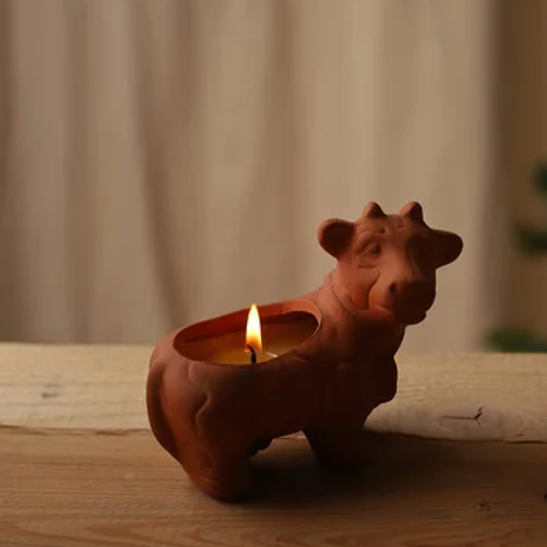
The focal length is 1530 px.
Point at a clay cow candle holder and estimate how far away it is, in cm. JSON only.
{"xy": [299, 357], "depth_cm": 64.7}
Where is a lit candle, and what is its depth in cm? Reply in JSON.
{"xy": [239, 344], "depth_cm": 68.6}
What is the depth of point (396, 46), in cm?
127.3
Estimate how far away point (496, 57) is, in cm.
128.5
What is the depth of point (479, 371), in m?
0.778
